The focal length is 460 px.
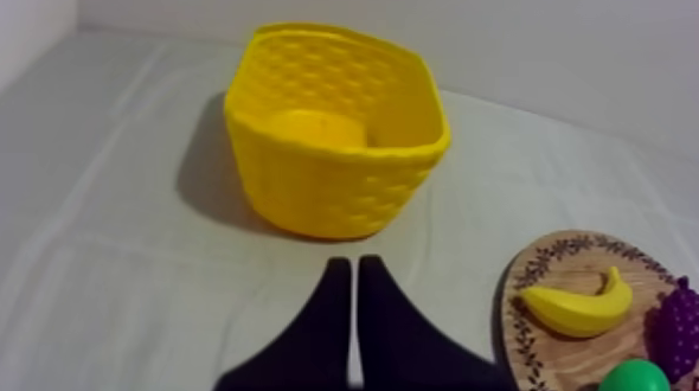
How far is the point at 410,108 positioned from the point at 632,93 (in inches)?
20.35

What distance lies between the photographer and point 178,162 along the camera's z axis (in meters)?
0.458

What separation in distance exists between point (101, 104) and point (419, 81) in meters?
0.384

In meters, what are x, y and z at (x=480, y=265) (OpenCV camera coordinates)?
(0.130, 0.070, 0.441)

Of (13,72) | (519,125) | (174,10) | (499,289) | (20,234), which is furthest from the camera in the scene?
(519,125)

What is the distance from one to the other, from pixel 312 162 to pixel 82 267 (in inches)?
8.41

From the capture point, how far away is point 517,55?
0.676 m

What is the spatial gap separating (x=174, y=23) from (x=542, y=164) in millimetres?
592

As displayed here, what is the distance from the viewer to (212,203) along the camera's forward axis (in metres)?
0.426

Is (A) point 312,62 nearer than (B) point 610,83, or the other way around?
(A) point 312,62

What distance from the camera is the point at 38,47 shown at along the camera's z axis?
544mm

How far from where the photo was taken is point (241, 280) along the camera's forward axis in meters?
0.366

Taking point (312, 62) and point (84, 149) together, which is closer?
point (84, 149)

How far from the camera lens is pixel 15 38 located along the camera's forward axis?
48.2 centimetres

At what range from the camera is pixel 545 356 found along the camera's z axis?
36.0 centimetres

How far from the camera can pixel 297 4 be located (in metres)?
0.630

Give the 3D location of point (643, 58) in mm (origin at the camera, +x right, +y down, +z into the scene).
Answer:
(524, -241, 665)

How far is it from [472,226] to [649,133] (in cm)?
56.2

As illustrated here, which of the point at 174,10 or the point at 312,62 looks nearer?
the point at 312,62

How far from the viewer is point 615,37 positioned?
644mm

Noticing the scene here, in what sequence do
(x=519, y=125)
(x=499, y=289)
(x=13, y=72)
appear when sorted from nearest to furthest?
(x=499, y=289)
(x=13, y=72)
(x=519, y=125)

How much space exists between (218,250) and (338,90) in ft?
0.829

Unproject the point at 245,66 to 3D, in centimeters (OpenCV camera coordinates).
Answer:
(-9.8, -12.2, 41.6)
